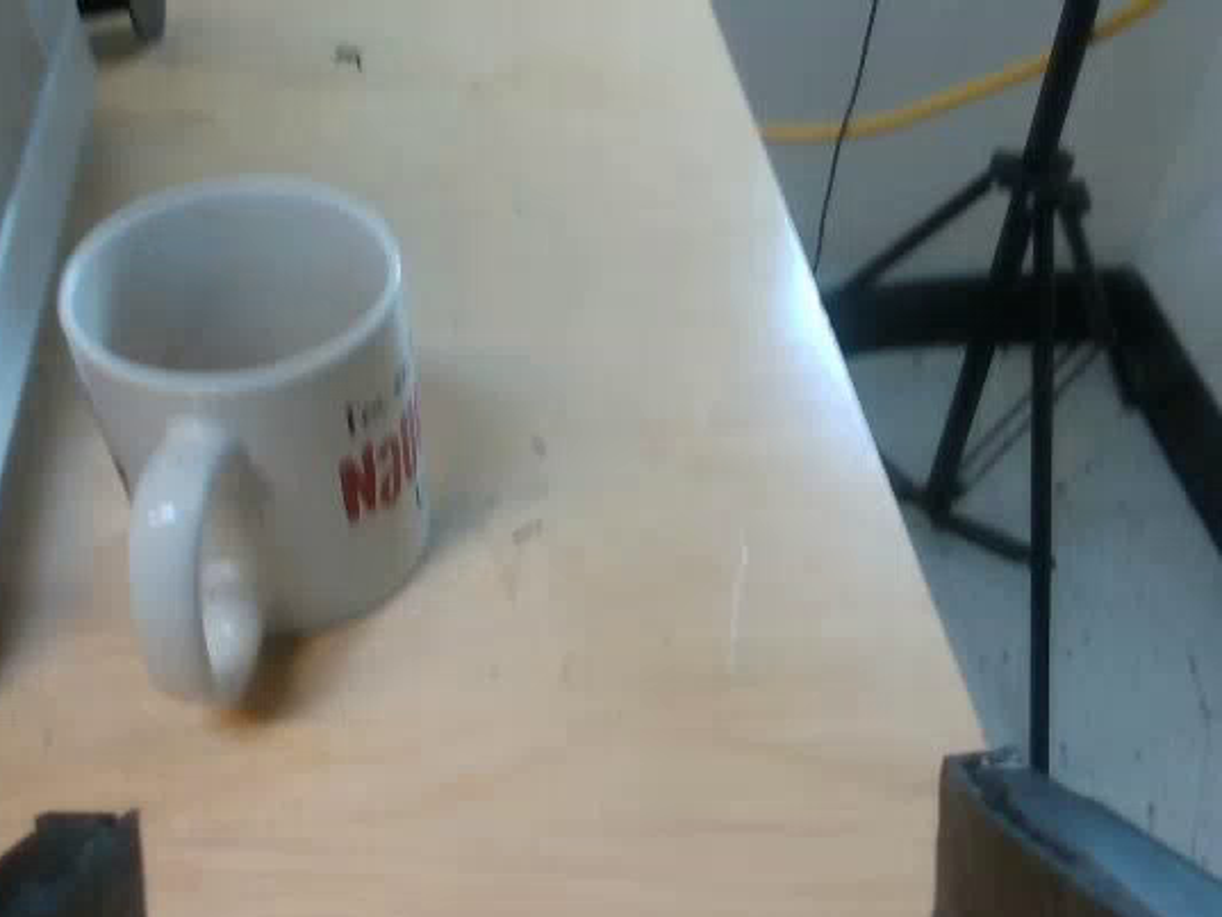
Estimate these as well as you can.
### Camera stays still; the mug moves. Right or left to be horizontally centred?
right

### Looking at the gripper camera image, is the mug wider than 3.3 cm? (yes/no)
Yes.

